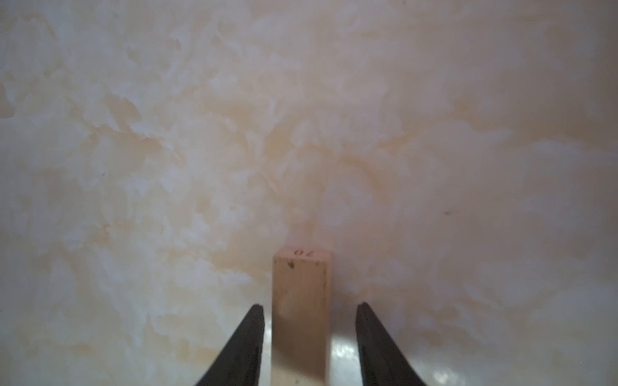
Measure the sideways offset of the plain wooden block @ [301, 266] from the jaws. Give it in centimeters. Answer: From here, 0.3 centimeters left.
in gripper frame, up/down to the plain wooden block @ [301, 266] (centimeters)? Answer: Around 2.2 centimeters up, I think.
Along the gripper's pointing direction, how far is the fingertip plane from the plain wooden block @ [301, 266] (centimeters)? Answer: Around 0.6 centimeters to go.
